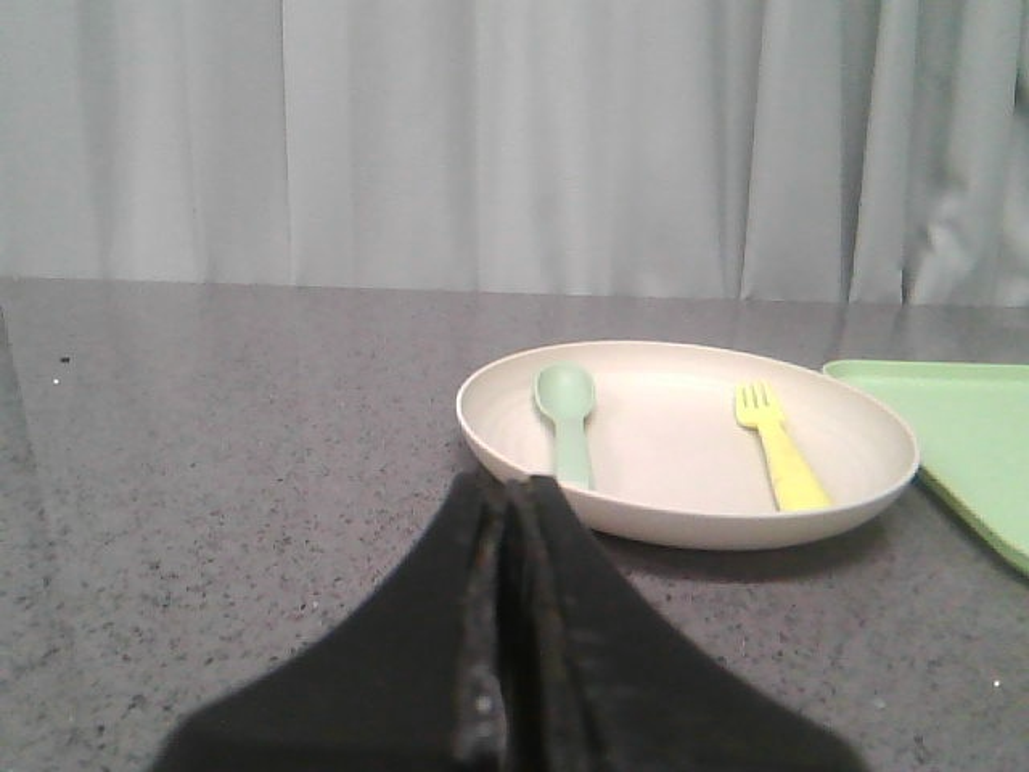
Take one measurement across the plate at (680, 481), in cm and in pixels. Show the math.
Physical span ~ 20.7 cm
Edges: (461, 424), (917, 467)
Span in the image = sqrt((917 - 461)**2 + (467 - 424)**2) = 458 px
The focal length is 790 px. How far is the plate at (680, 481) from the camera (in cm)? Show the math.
Distance = focal length * physical span / span in the image = 790 * 20.7 / 458 = 35.7 cm
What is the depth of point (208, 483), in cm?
37.9
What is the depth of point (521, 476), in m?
0.344
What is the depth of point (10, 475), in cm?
38.2
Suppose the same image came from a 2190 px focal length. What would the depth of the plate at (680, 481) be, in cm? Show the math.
Distance = focal length * physical span / span in the image = 2190 * 20.7 / 458 = 99.0 cm
